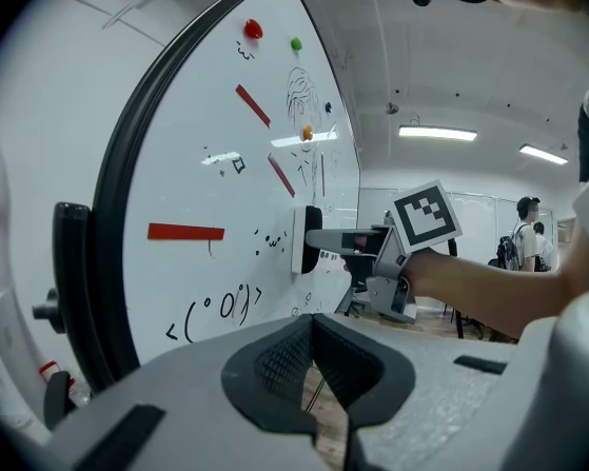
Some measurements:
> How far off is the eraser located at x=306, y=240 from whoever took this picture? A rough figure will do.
23 cm
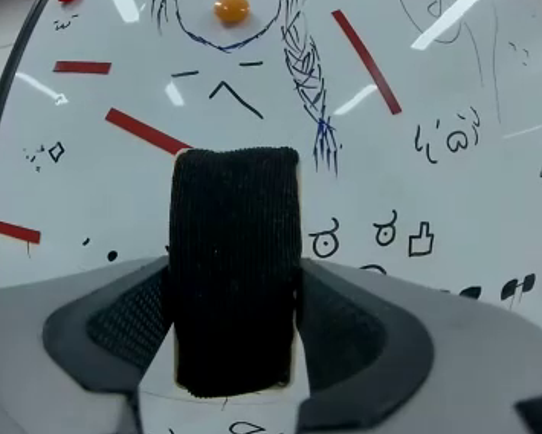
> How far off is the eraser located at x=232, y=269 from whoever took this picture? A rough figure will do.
10 cm
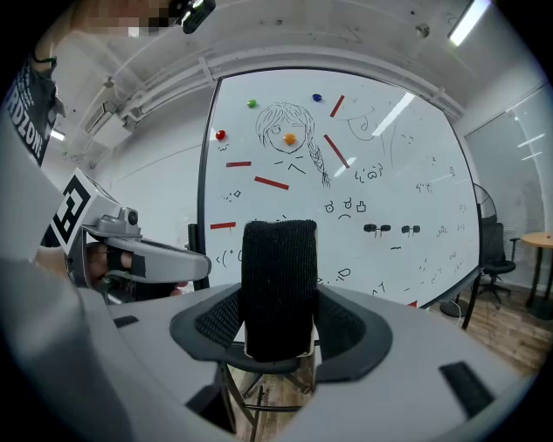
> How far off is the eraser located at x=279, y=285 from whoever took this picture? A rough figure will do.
9 cm
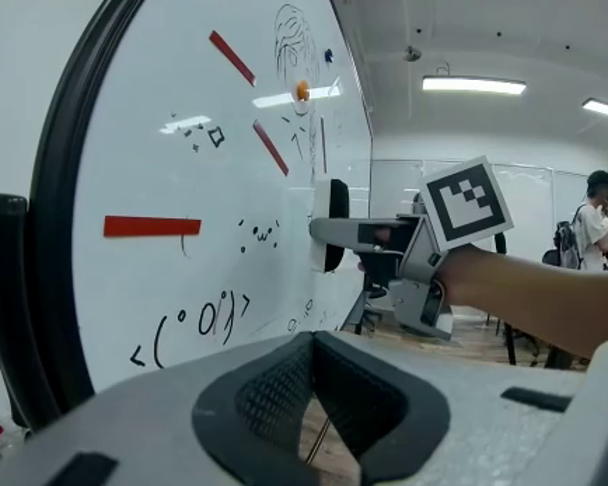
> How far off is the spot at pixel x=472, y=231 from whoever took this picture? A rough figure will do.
14 cm
